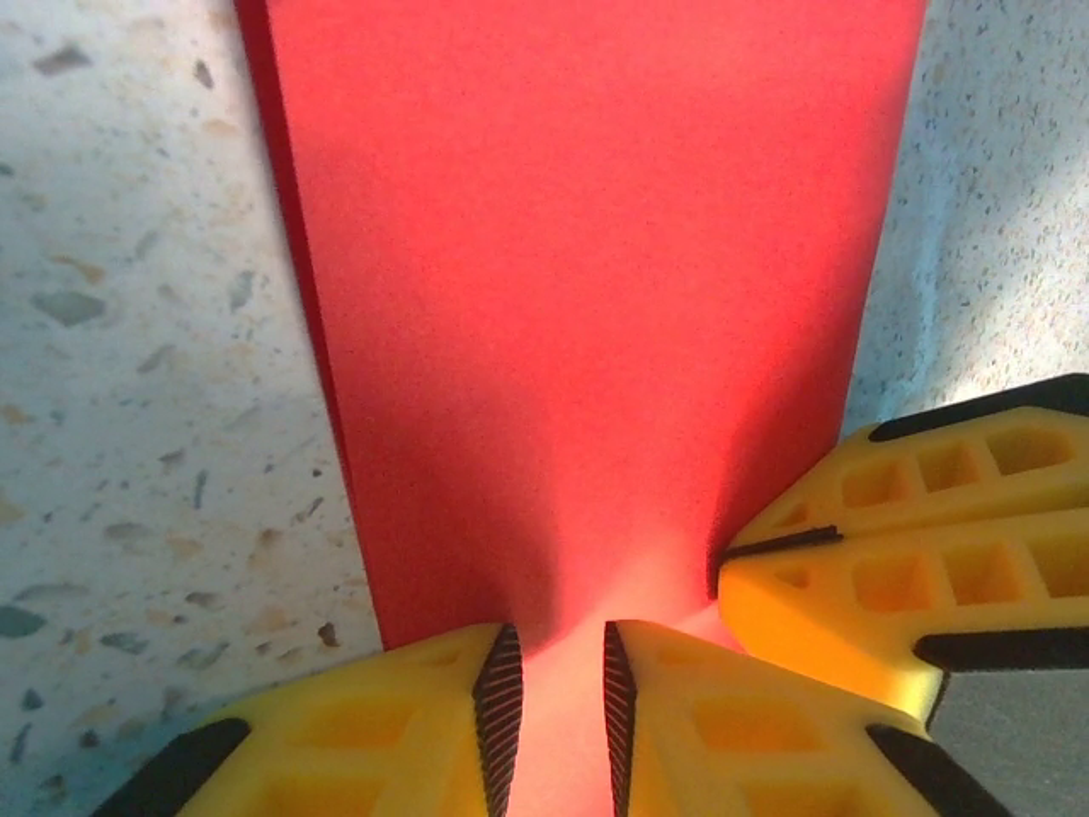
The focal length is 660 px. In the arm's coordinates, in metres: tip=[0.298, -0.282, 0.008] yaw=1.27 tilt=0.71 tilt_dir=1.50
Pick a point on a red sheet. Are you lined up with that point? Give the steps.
Red sheet: pixel (584, 222)
Spot straight below the gripper: (538, 639)
Offset right in the picture ≈ 0.007 m
Offset up in the picture ≈ 0.058 m
Picture right, in the arm's axes = (cos(yaw), sin(yaw)) = (cos(1.27), sin(1.27)) = (0.296, 0.955)
Picture up, in the arm's axes = (-sin(yaw), cos(yaw)) = (-0.955, 0.296)
Move = offset right × picture right + offset up × picture up = 0.007 × (0.296, 0.955) + 0.058 × (-0.955, 0.296) = (-0.053, 0.024) m
New position = tip + move = (0.298, -0.282) + (-0.053, 0.024) = (0.245, -0.258) m
Distance to move = √((-0.053)² + 0.024²) = 0.058 m
Lined up (within 0.02 m)? 0.058 ≥ 0.02, so no
